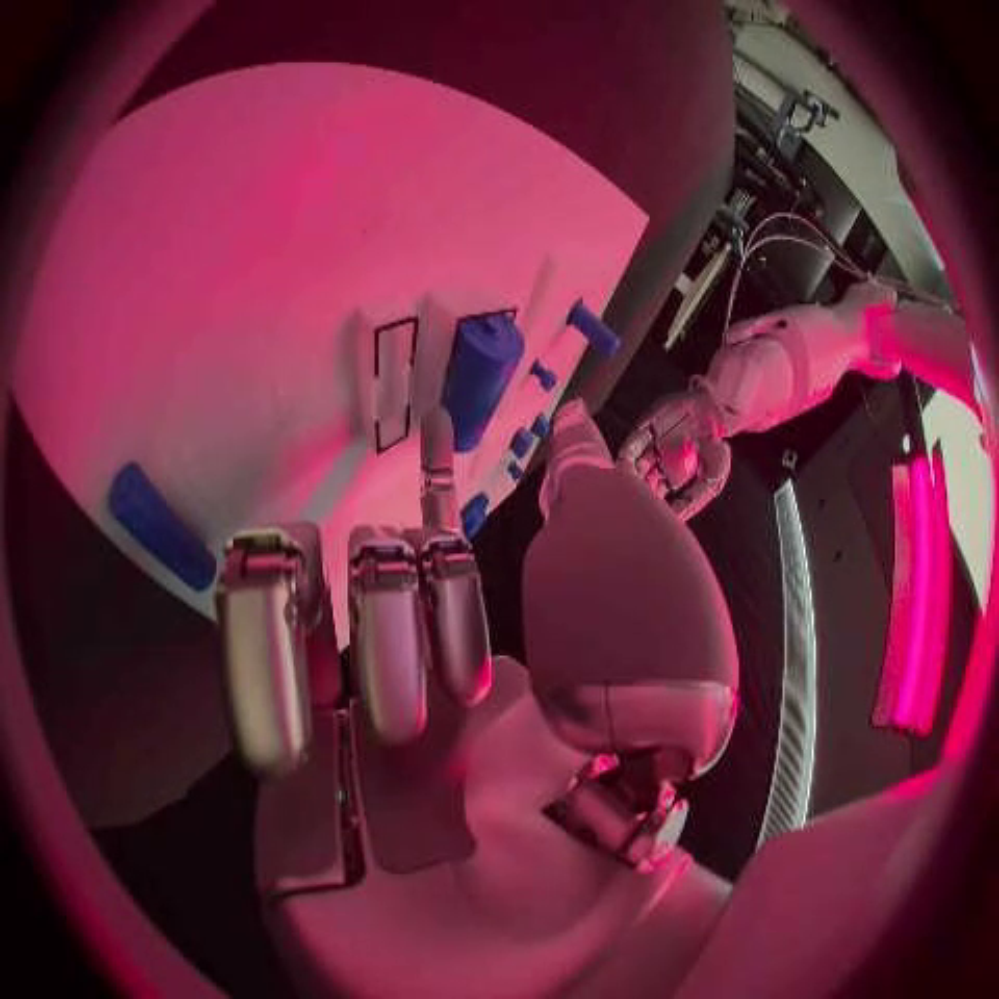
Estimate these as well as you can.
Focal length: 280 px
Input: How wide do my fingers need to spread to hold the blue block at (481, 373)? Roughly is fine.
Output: Close to 0.03 m.
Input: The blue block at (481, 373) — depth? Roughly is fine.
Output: I'd estimate 0.11 m.
